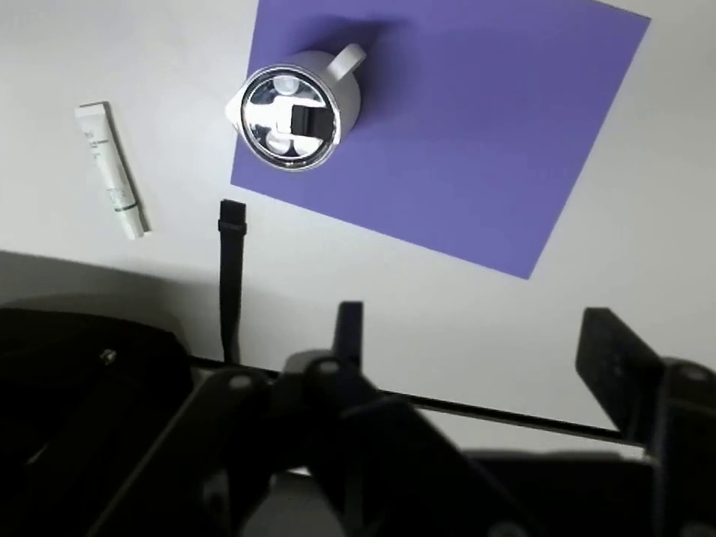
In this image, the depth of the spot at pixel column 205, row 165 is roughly 0.578 m.
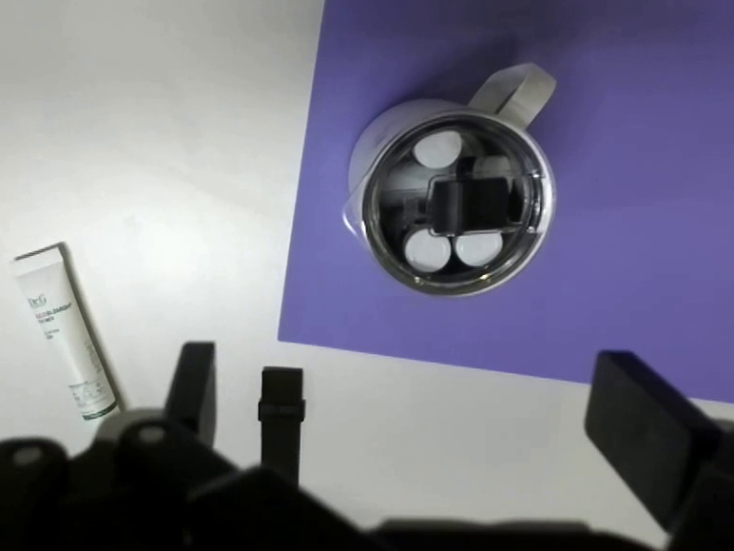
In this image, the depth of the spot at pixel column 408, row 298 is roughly 0.437 m.
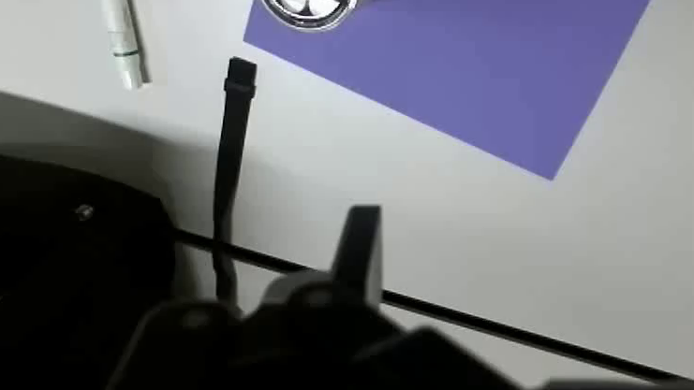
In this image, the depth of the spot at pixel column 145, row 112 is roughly 0.754 m.
